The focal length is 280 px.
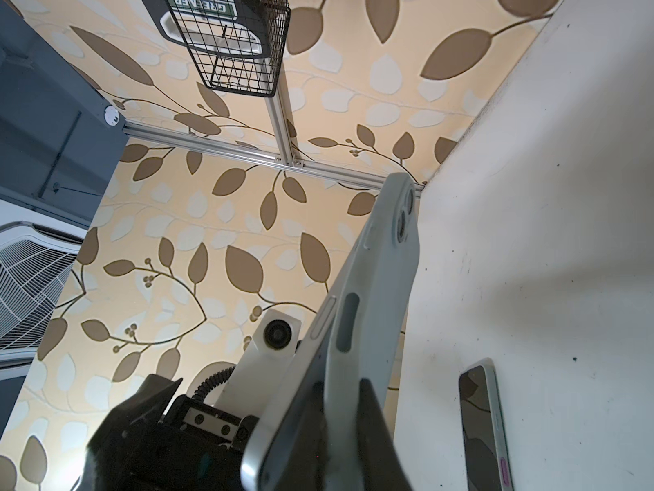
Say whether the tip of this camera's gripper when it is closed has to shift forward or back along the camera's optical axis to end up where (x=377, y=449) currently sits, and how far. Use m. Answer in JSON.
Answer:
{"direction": "back", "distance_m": 0.028}

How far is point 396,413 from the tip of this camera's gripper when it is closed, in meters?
0.728

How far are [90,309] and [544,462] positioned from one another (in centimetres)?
100.9

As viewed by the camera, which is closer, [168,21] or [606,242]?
[606,242]

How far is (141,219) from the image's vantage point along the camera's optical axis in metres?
0.855

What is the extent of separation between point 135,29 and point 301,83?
32.9cm

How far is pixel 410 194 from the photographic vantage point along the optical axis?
14.4 cm

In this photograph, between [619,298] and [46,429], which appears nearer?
[619,298]

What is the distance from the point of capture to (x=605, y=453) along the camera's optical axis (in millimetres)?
180

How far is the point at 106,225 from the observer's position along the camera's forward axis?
2.790ft

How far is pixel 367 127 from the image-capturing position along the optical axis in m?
0.649

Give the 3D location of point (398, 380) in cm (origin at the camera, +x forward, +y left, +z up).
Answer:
(72.3, -19.2, -33.3)

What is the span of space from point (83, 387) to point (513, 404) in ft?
3.162

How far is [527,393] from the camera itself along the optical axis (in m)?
0.260

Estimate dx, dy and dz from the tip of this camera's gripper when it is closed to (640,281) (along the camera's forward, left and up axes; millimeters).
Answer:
(79, -208, 26)

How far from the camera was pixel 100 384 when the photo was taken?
0.754m

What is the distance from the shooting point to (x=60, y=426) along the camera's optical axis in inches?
28.88

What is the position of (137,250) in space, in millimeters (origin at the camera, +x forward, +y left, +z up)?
(833, 550, -12)

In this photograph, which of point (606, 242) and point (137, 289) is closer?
point (606, 242)

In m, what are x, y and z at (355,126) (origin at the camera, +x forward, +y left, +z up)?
(0.656, -0.072, 0.270)

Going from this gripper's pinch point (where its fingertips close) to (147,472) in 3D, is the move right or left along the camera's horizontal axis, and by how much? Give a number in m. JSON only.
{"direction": "left", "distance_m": 0.115}

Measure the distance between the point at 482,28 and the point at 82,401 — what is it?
1142 mm

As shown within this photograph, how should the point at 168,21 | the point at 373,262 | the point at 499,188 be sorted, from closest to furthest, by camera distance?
the point at 373,262
the point at 168,21
the point at 499,188

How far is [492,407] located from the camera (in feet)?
0.973

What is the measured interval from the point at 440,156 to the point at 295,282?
0.509 metres

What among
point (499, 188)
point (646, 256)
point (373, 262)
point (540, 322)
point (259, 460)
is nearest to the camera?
point (259, 460)

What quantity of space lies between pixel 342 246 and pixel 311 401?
0.753 metres
